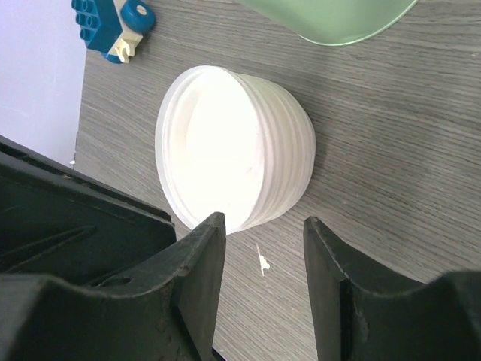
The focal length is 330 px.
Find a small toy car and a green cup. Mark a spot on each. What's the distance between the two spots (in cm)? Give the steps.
Small toy car: at (116, 22), depth ≈ 27.6 cm
Green cup: at (334, 22), depth ≈ 16.0 cm
Difference in the image plane ≈ 17.4 cm
Depth difference = 27.6 − 16.0 = 11.6 cm
Total distance = √(difference in the image plane² + depth difference²) = √(17.4² + 11.6²) = 20.9 cm
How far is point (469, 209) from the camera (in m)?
0.153
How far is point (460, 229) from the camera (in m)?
0.156
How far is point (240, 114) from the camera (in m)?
0.166
